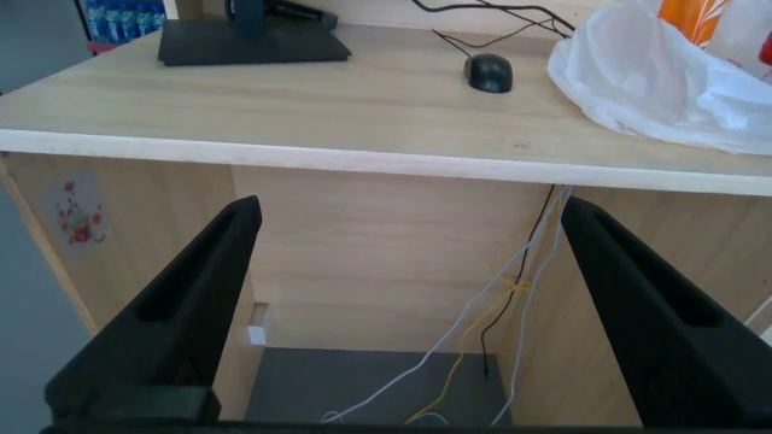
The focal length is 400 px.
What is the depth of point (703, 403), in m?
0.073
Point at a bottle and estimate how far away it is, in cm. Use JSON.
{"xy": [129, 17], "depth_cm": 155.7}
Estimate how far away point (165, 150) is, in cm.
31.0
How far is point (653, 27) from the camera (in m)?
0.352
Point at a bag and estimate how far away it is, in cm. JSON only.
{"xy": [664, 92], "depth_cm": 33.6}
